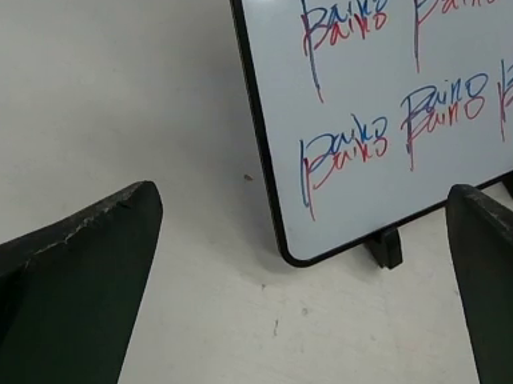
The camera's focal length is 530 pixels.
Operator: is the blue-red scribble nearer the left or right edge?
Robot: right
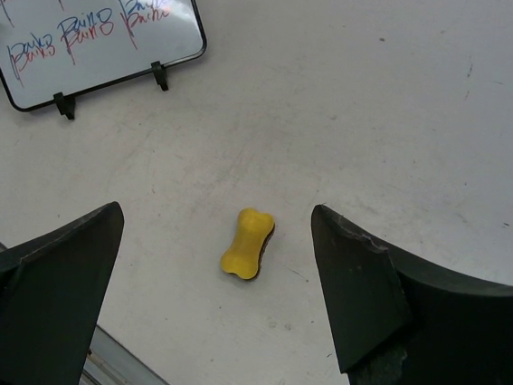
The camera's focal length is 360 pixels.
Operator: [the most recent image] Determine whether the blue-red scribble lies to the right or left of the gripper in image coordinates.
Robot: left
